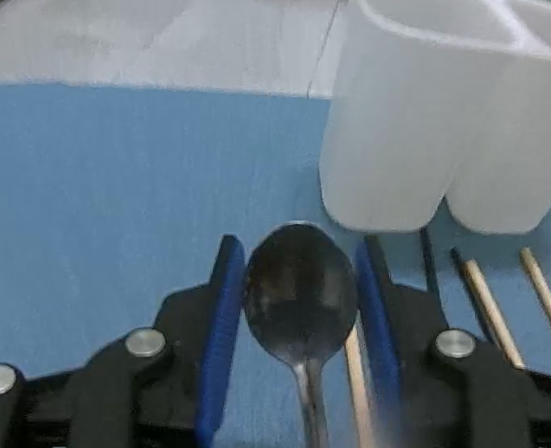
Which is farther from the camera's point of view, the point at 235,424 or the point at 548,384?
the point at 235,424

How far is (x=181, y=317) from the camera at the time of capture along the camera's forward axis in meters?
0.092

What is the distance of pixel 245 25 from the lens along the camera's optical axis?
149.5 cm

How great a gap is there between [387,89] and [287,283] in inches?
4.36

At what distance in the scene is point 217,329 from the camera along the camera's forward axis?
89 millimetres

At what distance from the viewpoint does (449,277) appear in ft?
0.840

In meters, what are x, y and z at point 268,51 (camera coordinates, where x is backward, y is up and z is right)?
(-1.395, 0.507, -0.023)

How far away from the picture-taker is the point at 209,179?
28.7 centimetres

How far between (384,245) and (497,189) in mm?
69

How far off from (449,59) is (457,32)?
2.30 inches

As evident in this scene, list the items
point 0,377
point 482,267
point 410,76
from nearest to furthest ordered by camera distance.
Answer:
point 0,377 < point 410,76 < point 482,267

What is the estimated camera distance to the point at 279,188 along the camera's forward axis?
288mm

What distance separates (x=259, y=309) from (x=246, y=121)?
0.220 m

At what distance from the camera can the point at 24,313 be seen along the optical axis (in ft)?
0.700

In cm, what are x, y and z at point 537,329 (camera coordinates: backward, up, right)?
(-23.6, -6.2, 13.8)

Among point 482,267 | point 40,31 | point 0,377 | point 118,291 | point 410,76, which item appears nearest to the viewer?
point 0,377

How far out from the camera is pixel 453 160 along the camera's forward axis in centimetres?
23.7

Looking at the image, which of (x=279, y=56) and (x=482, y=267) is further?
(x=279, y=56)

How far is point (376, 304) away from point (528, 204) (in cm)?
20.6

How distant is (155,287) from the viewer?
23.5 centimetres

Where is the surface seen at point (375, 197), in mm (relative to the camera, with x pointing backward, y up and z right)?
(-249, 13, 51)

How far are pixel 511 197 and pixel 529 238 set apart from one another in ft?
0.154

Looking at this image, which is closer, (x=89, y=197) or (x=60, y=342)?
(x=60, y=342)
